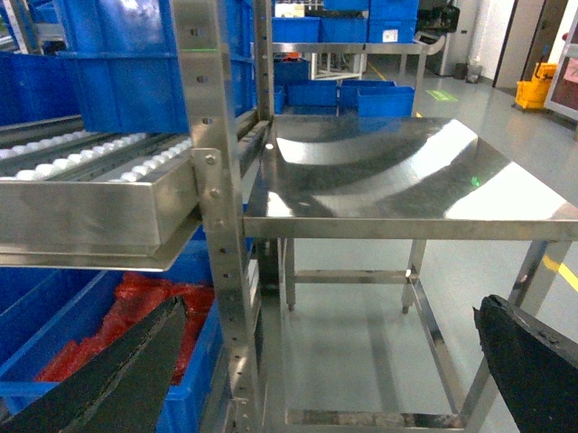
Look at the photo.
> Between the point at (216,173) and the point at (252,135), which is nearer the lens?
point at (216,173)
> Between the point at (327,143) and the point at (88,360), which is nearer the lens?
point at (88,360)
> Between the point at (133,258) and the point at (314,142), which is nearer the lens?
point at (133,258)
> How much distance separates the camera from the point at (290,410) (inches)? Digits only.
35.9
> How far is the point at (327,143) located from the point at (216,173) (inches)? Digits only.
18.2
> Distance of the point at (88,360) relative to the point at (314,142) (inches)? Digits only.
27.2
> Not the pixel distance, the real one: how far is the point at (252,135) from the point at (133,258) (inches)? Digits only.
20.1
